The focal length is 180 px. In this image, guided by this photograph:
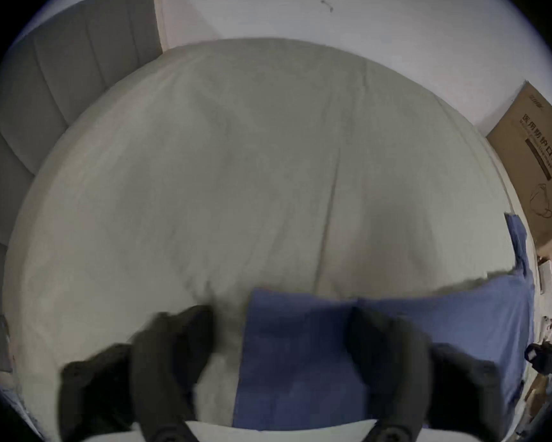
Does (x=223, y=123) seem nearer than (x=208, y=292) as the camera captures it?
No

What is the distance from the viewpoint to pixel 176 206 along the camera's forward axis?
0.11m

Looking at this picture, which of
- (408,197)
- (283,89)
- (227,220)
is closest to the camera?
(227,220)

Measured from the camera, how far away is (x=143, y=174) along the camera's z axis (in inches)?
4.82

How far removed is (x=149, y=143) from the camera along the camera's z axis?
0.456 feet

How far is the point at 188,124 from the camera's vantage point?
151mm

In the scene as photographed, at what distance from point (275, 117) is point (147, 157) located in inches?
4.87

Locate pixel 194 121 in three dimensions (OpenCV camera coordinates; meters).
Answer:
(-0.081, -0.099, 0.153)

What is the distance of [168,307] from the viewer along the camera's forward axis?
0.275 feet

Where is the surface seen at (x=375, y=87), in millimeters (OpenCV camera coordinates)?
(181, -250, 245)

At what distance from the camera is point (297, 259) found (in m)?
0.10

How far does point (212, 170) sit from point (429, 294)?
185mm

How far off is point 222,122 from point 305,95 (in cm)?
11.0

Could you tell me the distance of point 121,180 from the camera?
0.12 m

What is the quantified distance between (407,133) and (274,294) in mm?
246

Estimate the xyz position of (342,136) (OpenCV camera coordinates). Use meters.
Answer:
(0.063, -0.081, 0.154)

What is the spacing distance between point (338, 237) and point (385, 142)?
0.434ft

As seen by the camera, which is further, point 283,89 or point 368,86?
point 368,86

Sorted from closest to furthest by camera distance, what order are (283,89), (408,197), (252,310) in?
(252,310) < (408,197) < (283,89)

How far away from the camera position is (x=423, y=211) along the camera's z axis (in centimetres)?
12.5

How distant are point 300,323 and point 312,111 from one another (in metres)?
0.19

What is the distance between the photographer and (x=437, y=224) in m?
0.12

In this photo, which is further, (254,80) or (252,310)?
(254,80)
